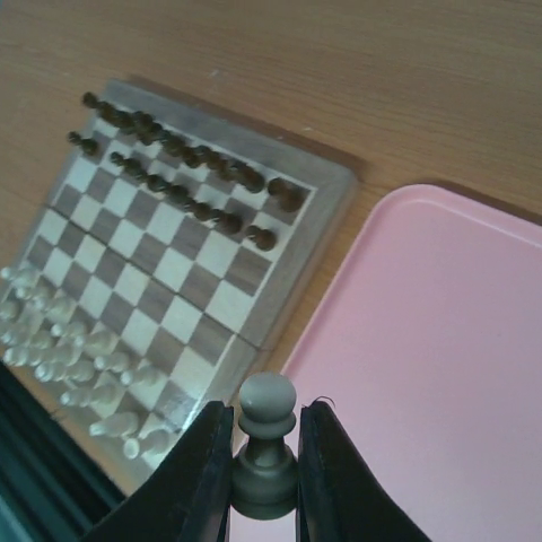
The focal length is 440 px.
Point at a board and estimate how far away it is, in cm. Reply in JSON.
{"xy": [194, 302], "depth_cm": 34.5}
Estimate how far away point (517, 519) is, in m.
0.251
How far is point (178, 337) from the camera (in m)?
0.345
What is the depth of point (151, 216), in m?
0.382
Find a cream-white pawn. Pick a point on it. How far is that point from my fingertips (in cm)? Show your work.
Where the fingertips would meet: pixel (269, 427), depth ≈ 9.5 cm
Cream-white pawn: pixel (120, 424), depth ≈ 33.6 cm
Forward = object depth − fingertip depth = 33.6 − 9.5 = 24.1 cm
Right of the fingertips ≈ -11.1 cm
Down from the fingertips ≈ 8.4 cm
Straight-line distance = √(forward² + right² + down²) = √(24.1² + (-11.1)² + 8.4²) = 27.8 cm
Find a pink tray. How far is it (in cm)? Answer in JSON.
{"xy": [463, 341], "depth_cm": 28.0}
